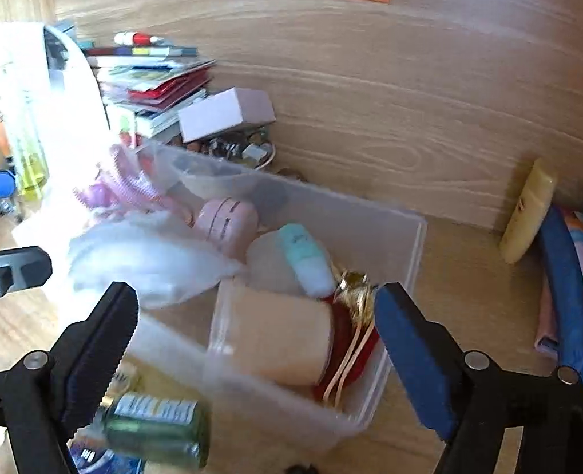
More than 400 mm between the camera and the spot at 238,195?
no
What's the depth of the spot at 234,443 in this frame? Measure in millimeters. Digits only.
189
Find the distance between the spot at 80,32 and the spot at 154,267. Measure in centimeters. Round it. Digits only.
42
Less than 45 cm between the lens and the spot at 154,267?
yes
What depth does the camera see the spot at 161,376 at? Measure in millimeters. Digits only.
219
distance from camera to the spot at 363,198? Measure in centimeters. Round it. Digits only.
39
